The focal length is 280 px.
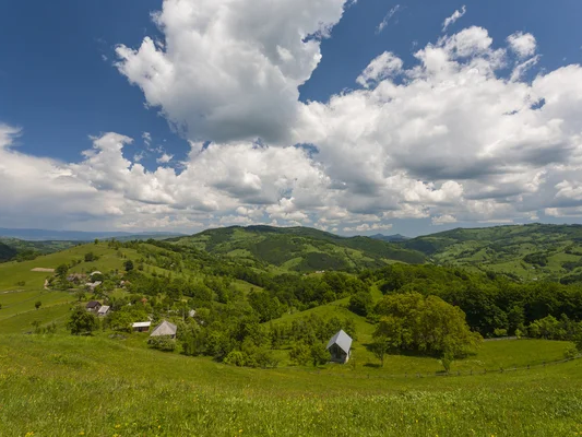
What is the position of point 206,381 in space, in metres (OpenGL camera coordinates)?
(-7.68, -15.27, -26.27)

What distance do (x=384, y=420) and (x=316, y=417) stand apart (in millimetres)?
2609

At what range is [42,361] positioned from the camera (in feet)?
76.6

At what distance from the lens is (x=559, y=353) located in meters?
56.1

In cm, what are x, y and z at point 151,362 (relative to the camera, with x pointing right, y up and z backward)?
(-1510, -1584, -3116)

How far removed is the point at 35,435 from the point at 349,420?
952 cm

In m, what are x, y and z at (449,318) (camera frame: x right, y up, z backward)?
(36.32, -23.23, -62.95)

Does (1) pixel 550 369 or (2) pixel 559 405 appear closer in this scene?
(2) pixel 559 405

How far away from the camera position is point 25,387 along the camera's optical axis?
12.6m

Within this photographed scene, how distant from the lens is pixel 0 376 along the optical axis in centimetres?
1343

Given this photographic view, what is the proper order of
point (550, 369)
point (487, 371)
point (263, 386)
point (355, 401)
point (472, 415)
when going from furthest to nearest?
point (487, 371) → point (550, 369) → point (263, 386) → point (355, 401) → point (472, 415)

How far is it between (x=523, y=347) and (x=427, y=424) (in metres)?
75.9

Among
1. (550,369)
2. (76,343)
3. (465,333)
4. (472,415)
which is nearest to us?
(472,415)

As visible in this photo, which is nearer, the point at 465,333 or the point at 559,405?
the point at 559,405

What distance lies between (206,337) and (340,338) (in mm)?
36153

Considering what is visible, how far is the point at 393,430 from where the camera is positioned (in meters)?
9.30

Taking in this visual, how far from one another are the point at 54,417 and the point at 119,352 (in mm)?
28558

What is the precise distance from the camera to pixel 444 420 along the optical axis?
1061cm

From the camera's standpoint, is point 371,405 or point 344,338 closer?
point 371,405

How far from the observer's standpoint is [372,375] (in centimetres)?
5261

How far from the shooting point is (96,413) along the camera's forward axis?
9777 mm

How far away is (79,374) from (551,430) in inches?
962

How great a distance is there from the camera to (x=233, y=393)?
48.0 ft
